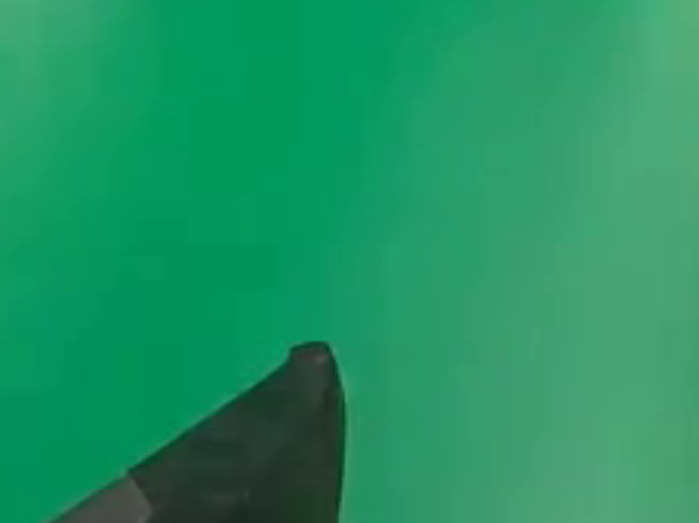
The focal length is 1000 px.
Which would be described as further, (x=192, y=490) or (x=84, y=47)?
(x=84, y=47)

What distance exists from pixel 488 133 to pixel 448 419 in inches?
3.19

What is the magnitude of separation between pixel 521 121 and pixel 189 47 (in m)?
0.090

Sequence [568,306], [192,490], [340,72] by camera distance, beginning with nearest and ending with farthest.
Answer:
[192,490], [568,306], [340,72]

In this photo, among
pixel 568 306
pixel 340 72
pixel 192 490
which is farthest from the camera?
pixel 340 72

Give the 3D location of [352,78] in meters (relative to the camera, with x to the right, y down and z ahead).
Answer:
(0.001, -0.049, 0.265)

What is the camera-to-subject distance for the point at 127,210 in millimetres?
239

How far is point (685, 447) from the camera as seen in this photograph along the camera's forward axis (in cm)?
20.9

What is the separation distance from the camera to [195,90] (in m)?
0.260

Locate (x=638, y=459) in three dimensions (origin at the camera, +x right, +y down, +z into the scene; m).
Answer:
(0.061, 0.042, 0.207)

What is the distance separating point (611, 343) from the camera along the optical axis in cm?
22.2

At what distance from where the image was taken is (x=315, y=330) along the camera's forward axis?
8.75 inches

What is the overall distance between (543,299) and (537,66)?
75mm

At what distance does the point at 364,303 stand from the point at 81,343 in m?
0.061

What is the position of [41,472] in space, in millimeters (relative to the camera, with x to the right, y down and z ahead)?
(-60, 41, 204)

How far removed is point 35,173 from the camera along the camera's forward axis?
24.4cm

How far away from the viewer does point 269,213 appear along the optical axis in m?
0.239

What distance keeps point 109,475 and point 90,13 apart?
5.18 inches

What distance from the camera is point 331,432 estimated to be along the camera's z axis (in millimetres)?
98

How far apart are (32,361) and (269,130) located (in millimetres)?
80

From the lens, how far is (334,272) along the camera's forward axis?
0.758 feet

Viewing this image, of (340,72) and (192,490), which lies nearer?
(192,490)
